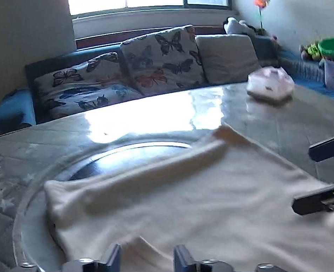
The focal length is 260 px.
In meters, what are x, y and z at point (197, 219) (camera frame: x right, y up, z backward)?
(0.031, -0.081, -0.250)

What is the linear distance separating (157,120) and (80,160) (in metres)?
0.175

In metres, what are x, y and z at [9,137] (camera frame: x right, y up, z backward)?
(-0.337, 0.010, -0.496)

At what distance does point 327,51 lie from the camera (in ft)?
6.172

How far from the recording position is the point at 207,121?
0.477 metres

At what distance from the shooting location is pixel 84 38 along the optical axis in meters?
2.123

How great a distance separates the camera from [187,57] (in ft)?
6.590

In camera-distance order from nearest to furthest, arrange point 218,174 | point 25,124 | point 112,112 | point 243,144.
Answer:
point 218,174 < point 243,144 < point 112,112 < point 25,124

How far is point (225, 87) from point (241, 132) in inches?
11.65

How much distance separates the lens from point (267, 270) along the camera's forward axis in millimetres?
85

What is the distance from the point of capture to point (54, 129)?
499 millimetres

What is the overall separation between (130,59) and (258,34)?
1553mm

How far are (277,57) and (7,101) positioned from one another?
238.9 cm

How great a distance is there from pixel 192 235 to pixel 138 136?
0.772 ft

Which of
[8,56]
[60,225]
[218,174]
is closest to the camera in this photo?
[60,225]

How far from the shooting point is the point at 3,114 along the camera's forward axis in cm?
111.9

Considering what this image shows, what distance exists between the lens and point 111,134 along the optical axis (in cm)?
44.9

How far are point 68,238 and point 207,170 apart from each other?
0.189 m

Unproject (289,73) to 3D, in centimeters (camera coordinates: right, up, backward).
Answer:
(118.9, 65.0, -232.8)

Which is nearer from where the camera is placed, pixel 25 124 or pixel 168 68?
pixel 25 124

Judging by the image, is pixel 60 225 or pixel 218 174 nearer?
pixel 60 225

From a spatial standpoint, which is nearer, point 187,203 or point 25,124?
point 187,203

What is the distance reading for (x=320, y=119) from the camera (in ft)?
1.613
